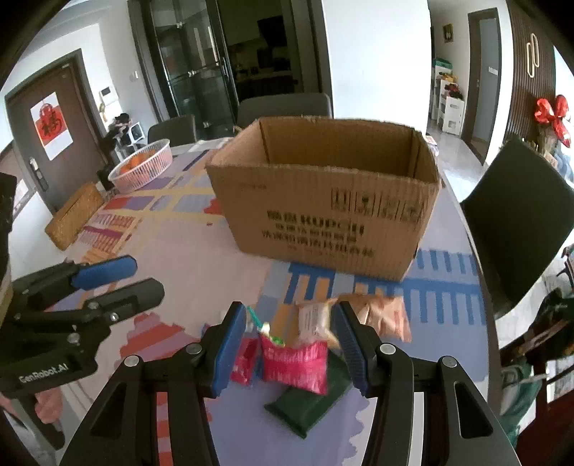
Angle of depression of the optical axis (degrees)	45
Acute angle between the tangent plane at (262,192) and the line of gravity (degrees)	2
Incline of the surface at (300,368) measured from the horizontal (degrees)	37
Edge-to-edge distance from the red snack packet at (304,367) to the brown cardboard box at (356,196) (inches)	4.0
